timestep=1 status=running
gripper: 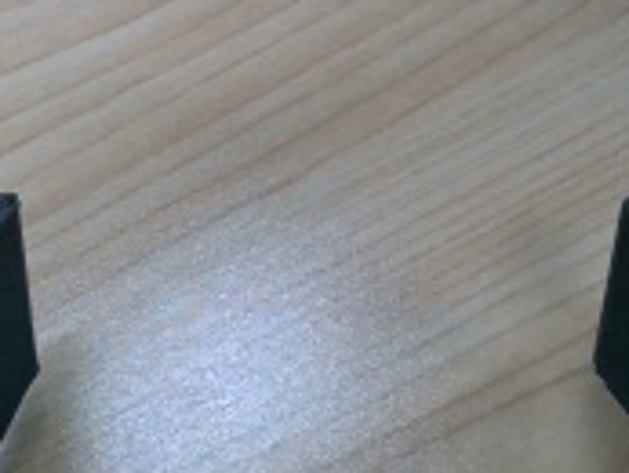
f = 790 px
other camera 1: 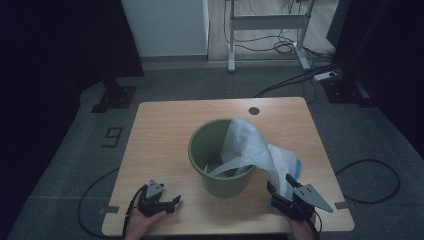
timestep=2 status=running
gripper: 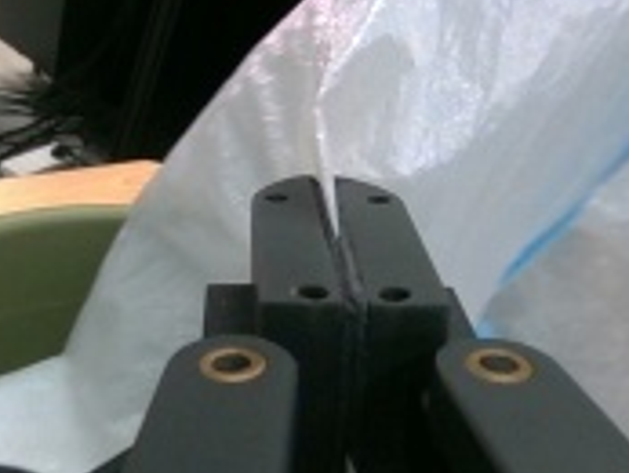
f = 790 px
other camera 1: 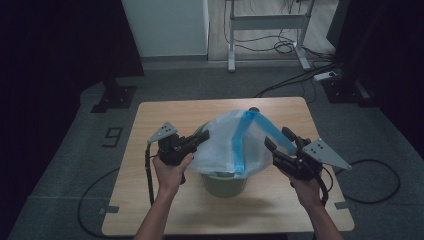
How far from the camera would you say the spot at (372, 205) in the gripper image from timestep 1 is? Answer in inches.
about 5.0 in

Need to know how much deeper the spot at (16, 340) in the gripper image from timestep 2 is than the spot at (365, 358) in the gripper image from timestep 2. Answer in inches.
about 5.7 in

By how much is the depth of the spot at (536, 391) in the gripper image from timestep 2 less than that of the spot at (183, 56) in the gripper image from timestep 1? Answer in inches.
2.6 in

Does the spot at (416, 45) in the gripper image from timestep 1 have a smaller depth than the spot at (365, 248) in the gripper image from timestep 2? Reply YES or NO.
NO

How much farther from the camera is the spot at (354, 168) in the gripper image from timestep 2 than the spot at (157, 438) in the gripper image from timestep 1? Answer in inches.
1.1 in

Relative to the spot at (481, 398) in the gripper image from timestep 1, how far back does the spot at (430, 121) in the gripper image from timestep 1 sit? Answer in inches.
about 1.0 in

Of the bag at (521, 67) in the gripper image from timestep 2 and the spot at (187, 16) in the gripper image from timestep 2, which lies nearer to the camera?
the bag at (521, 67) in the gripper image from timestep 2

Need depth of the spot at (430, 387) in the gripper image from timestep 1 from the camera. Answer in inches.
about 4.4 in

